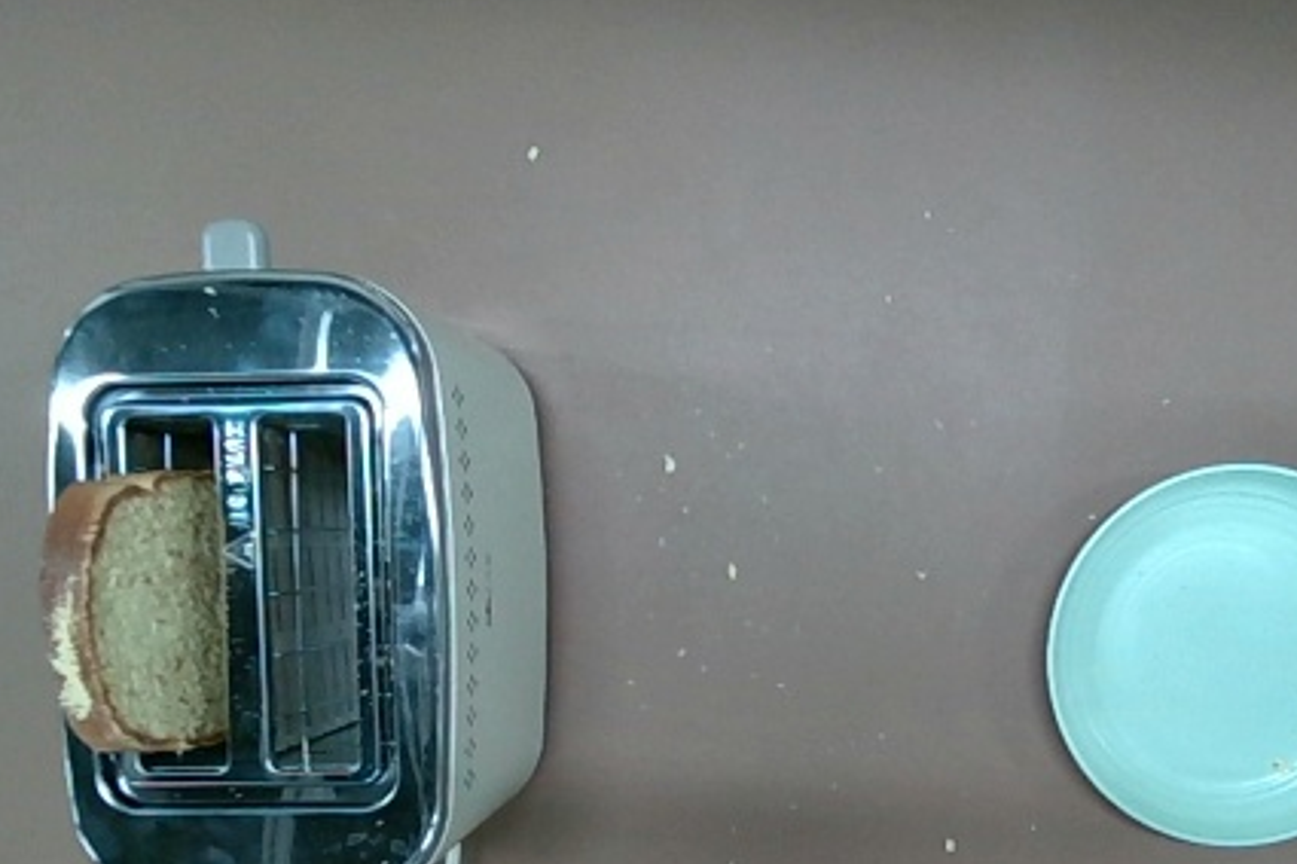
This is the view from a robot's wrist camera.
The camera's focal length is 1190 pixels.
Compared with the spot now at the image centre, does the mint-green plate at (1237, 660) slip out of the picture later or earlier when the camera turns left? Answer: Earlier
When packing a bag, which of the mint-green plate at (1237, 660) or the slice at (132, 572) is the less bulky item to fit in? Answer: The slice
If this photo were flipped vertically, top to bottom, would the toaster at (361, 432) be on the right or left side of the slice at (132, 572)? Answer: Right
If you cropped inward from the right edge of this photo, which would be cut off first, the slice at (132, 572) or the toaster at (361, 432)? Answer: The toaster
